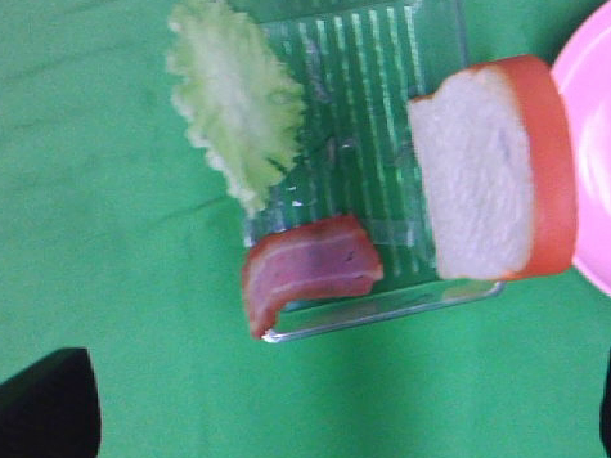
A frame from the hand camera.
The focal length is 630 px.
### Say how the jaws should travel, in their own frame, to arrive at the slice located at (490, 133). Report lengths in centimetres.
6.4 cm right / 1.0 cm up / 16.9 cm forward

